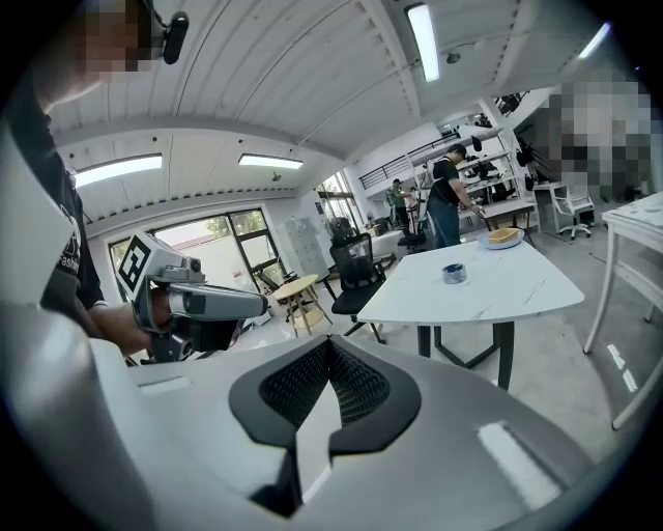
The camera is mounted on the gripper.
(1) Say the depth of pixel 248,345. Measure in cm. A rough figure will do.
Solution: about 223cm
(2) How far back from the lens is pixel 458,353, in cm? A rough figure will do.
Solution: about 81cm
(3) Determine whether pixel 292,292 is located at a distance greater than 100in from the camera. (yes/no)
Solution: no
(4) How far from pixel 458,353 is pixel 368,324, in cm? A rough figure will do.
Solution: about 97cm
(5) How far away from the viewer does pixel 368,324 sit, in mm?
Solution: about 1650mm
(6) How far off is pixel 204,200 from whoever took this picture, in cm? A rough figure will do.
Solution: about 256cm
